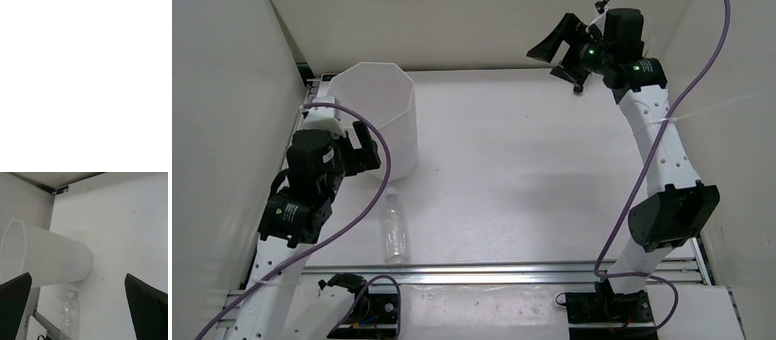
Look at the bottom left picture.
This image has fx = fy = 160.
> Which side would I find the bin @ (44, 260) on relative to my fingers, left or right?
Left, no doubt.
> How far should the end effector advance along its axis to be level with the bin @ (44, 260)?
About 19.8cm.
